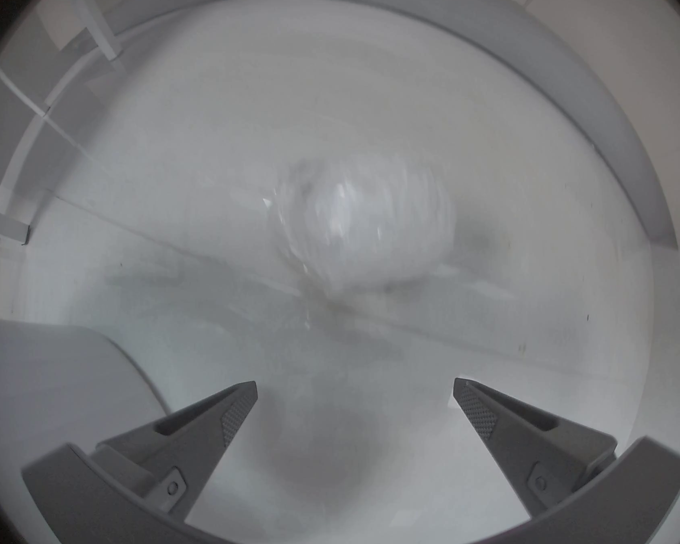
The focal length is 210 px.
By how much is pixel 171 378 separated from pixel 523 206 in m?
0.312

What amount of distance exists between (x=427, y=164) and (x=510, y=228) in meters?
0.089

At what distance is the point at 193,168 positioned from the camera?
127 mm

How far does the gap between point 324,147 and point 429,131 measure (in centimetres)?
9.3

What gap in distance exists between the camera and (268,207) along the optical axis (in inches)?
5.00

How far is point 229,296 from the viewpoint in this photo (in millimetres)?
117

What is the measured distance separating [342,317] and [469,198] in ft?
0.438

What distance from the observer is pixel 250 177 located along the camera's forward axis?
129 mm

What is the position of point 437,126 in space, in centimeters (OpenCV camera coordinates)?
(8.5, -13.0, 15.2)

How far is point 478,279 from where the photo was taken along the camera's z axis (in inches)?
5.23

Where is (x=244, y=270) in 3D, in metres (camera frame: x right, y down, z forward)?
(-0.057, -0.001, 0.120)

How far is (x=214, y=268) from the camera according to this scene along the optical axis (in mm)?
118

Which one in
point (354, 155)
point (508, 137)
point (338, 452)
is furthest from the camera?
point (508, 137)

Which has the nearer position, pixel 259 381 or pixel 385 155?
pixel 259 381

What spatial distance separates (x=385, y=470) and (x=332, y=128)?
0.247 m

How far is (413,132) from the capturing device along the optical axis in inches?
5.81

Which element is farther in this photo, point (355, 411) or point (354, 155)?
point (354, 155)

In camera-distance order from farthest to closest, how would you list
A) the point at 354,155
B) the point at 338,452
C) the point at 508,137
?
the point at 508,137, the point at 354,155, the point at 338,452

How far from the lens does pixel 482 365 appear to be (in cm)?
12.3

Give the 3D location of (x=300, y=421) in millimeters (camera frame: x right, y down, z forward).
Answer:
(-25, 89, 108)

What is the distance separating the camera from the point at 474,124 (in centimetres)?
15.9

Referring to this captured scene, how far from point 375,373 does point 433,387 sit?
0.042 m

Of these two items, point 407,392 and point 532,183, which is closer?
point 407,392
